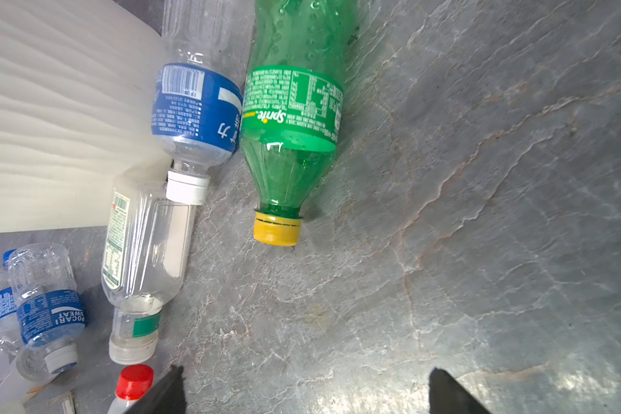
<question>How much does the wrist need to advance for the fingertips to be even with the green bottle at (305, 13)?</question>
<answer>Something like 12.3 cm.</answer>
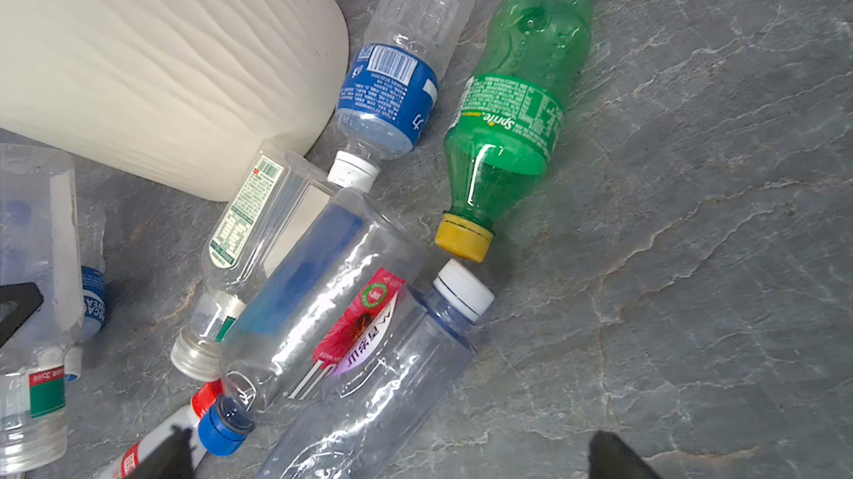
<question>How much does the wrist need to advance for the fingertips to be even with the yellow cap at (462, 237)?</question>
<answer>Something like 15.5 cm.</answer>
